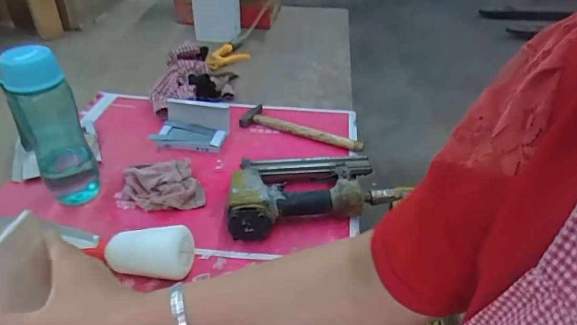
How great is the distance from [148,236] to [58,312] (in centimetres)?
16.6

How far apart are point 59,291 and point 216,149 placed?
412mm

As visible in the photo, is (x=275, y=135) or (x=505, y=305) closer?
(x=505, y=305)

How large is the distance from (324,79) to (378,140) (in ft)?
3.516

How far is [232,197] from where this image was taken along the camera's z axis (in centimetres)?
57.0

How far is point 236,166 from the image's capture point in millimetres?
742

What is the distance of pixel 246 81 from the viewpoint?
39.65 inches

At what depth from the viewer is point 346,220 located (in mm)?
607

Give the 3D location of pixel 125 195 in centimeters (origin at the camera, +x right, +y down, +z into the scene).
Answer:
(-25.6, 5.2, 65.4)

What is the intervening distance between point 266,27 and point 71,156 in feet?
2.687

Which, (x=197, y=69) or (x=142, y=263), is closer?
(x=142, y=263)

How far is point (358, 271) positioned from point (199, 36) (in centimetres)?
106.8

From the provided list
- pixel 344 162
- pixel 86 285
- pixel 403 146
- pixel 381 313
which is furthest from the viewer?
pixel 403 146

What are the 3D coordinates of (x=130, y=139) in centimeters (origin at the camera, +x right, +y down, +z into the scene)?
(-29.8, -4.3, 78.5)

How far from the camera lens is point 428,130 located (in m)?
2.208

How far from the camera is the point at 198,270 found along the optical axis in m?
0.549

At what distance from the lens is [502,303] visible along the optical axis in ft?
0.754

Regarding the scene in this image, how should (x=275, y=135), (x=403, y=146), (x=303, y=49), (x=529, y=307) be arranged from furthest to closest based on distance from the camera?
1. (x=403, y=146)
2. (x=303, y=49)
3. (x=275, y=135)
4. (x=529, y=307)

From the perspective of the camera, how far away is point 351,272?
348 millimetres

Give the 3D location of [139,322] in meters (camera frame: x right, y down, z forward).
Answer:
(-0.133, 0.142, 0.371)

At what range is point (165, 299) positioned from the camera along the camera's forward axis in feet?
1.254

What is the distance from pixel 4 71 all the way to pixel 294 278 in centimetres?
45.1

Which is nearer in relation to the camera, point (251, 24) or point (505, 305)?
point (505, 305)
